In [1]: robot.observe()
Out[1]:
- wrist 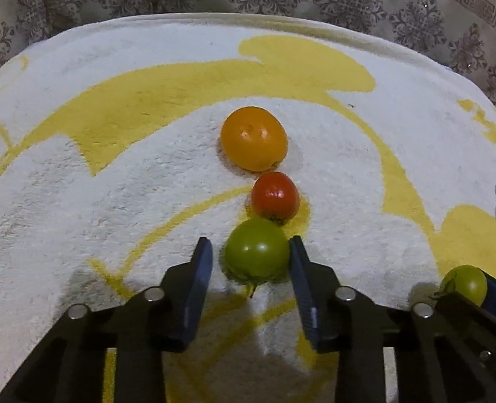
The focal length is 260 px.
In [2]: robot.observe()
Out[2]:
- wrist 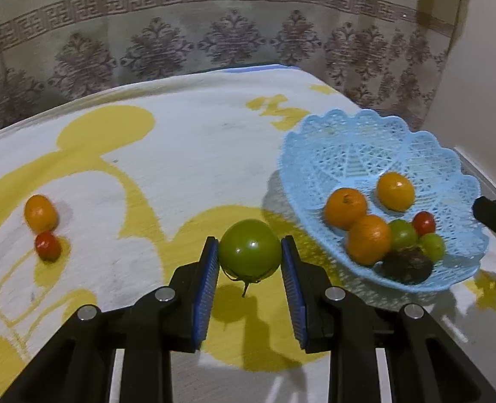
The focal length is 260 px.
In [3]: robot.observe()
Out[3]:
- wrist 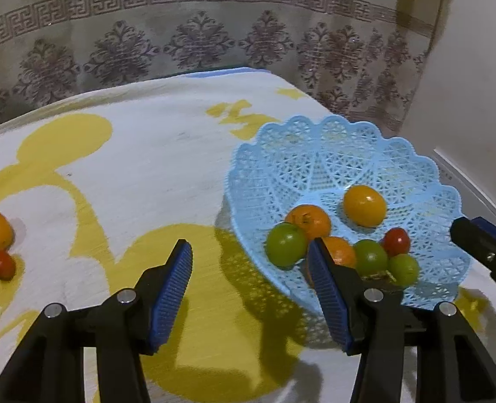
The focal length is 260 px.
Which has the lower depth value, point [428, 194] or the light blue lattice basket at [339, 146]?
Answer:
Looking at point [428, 194] and the light blue lattice basket at [339, 146], the camera sits closer to point [428, 194].
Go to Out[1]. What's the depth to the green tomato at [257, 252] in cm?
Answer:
From where the picture was taken, the green tomato at [257, 252] is about 11.1 cm away.
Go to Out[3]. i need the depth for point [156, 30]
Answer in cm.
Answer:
From where the picture was taken, point [156, 30] is about 38.7 cm away.
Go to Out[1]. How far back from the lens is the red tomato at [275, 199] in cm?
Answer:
The z-distance from the camera to the red tomato at [275, 199] is 12.9 cm.
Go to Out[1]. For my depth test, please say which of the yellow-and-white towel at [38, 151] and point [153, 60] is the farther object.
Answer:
Checking the yellow-and-white towel at [38, 151] against point [153, 60], the farther from the camera turns out to be point [153, 60].
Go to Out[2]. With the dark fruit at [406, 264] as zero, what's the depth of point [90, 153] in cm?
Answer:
The front-to-back separation from the dark fruit at [406, 264] back to point [90, 153] is 12.2 cm.
